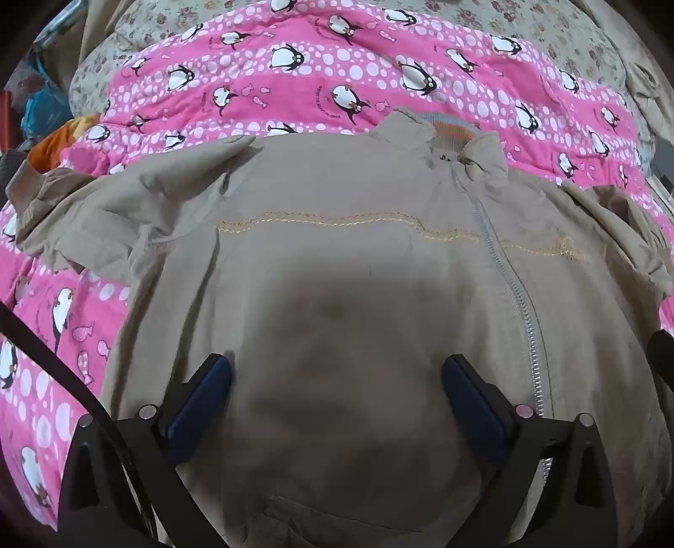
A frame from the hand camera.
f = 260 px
How long would a straight line from the pink penguin blanket at (320, 80) to the tan jacket at (358, 261) be?
Answer: 299 mm.
What's the range from the camera to the pink penguin blanket at (320, 80)?
Answer: 272 mm.
Checking: how far is the tan jacket at (358, 261) from my camera right now?
Answer: 130 mm.
What's the 3D distance the point at (480, 363) to the point at (272, 154)?
Answer: 233 mm.
Looking at this photo, what's the depth of the point at (533, 167)?
Answer: 287 mm.
Quick one: depth of the point at (192, 237)?
Answer: 142 mm.
The point at (433, 168) vs the point at (480, 363): is the first one nearer the camera? Write 1 for yes and 0 for no.
Answer: 0
